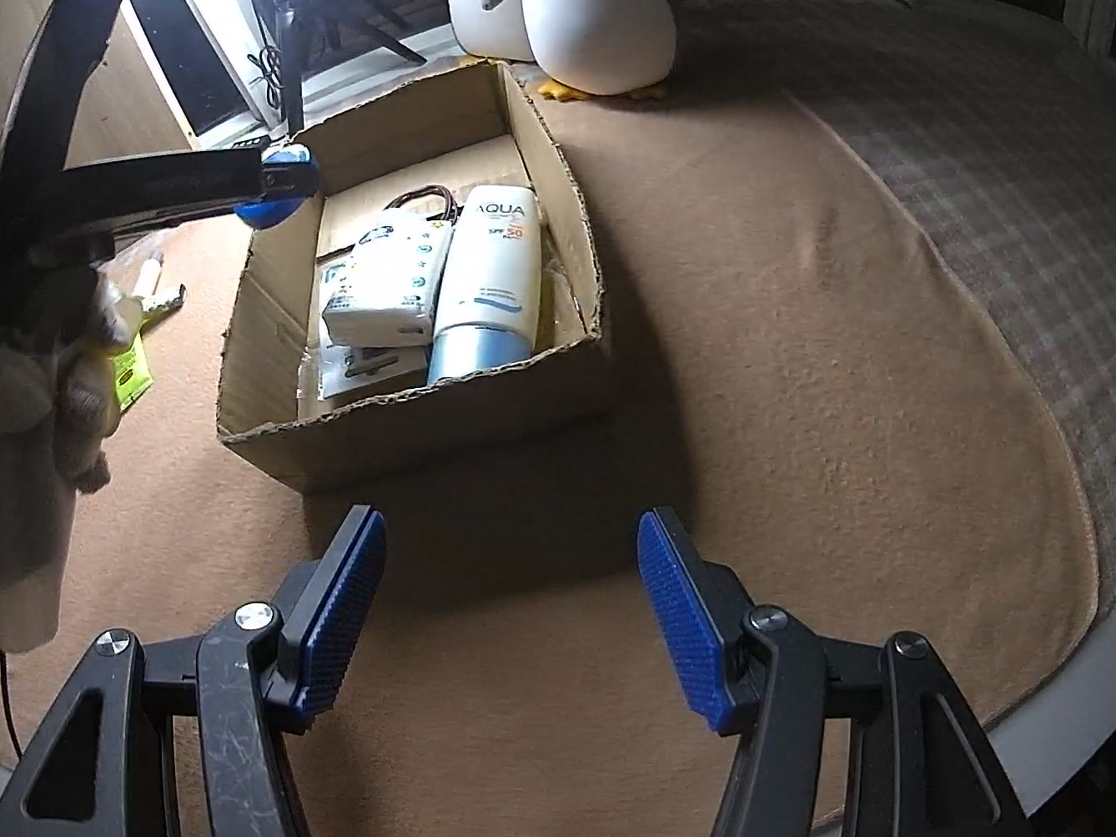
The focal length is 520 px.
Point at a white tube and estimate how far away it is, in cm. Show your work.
Pixel: (490, 280)
Edges: (442, 280), (539, 293)
Size in pixels = √((539 - 442)² + (293 - 280)²) = 98 px
Physical size ≈ 4.6 cm
Depth = focal length · physical size / size in pixels = 520 · 4.6 / 98 = 24.4 cm
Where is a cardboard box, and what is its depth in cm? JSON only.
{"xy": [458, 129], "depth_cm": 34.8}
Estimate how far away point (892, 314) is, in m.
0.210
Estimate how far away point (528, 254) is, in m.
0.246
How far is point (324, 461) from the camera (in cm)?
21.1
